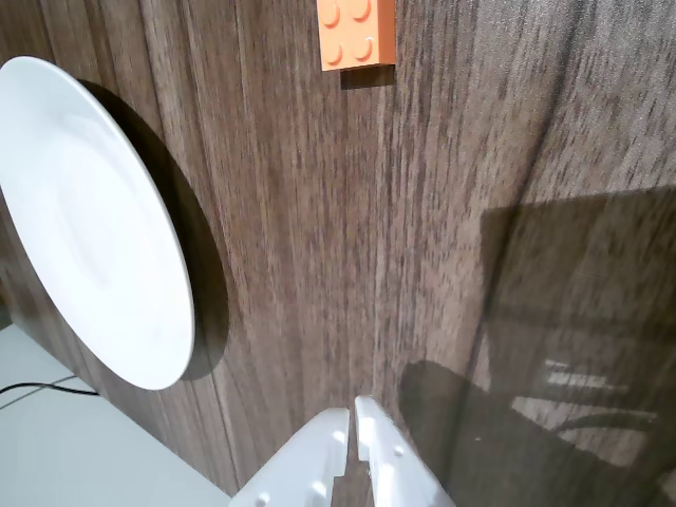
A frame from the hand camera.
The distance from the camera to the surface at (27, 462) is 376 millimeters.
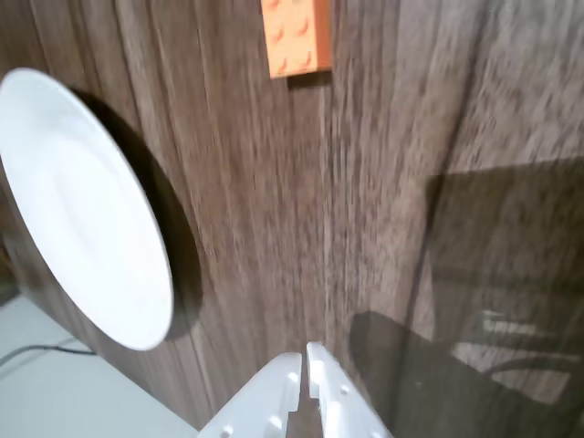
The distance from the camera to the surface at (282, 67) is 101 millimeters.
